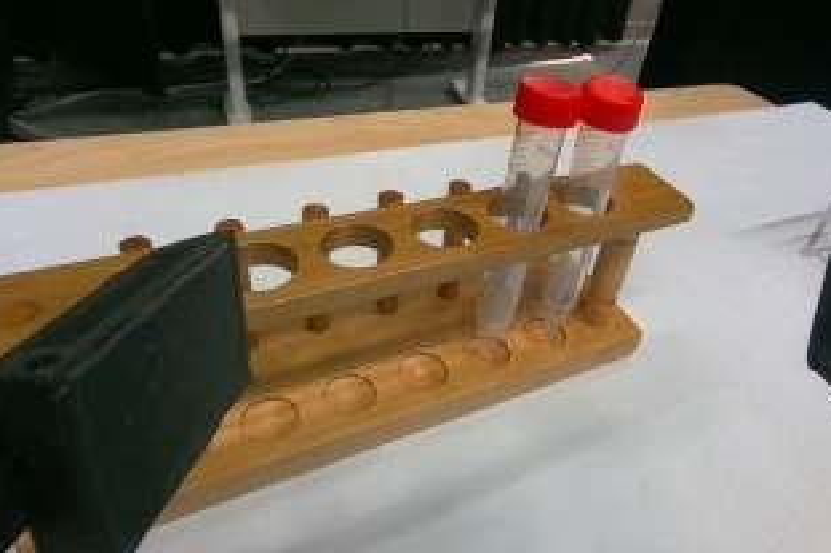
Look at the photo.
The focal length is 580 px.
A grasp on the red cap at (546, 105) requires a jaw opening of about 2.0 cm.
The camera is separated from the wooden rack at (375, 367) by 23.3 cm.
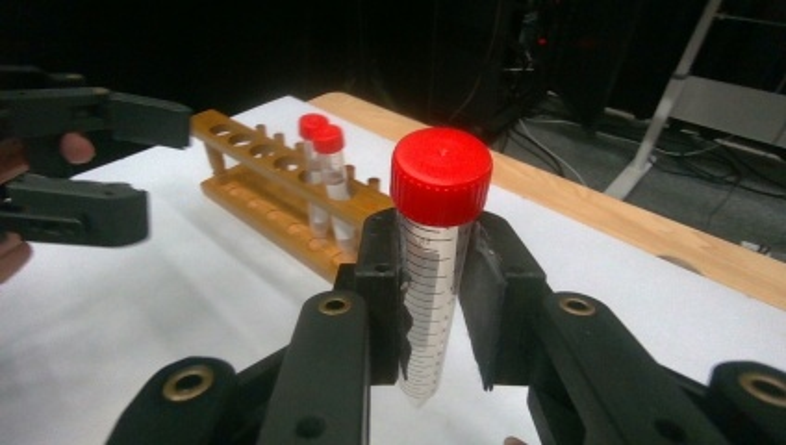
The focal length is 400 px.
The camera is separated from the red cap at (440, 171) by 6.8 cm.
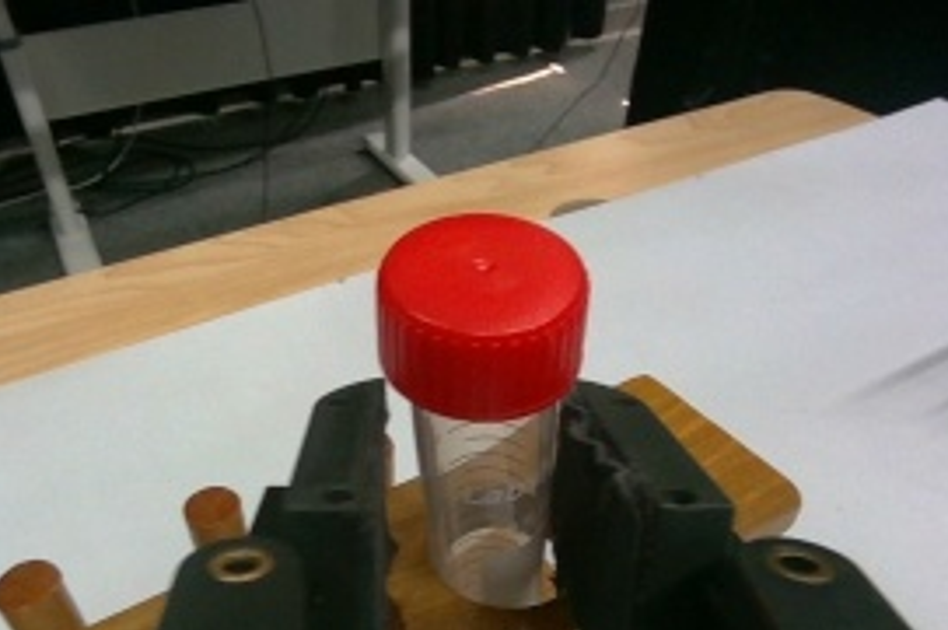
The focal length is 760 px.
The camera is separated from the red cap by 7.0 cm.
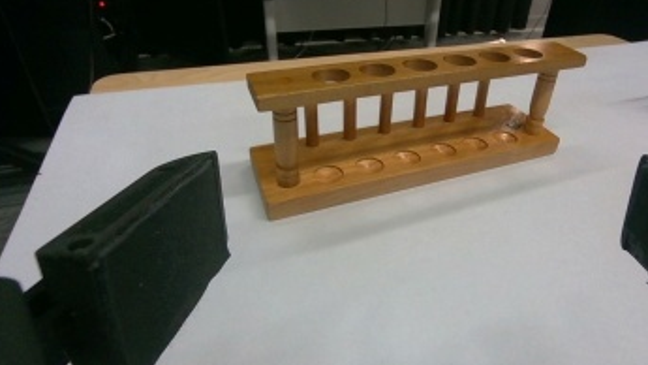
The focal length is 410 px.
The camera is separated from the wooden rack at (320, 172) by 28.0 cm.
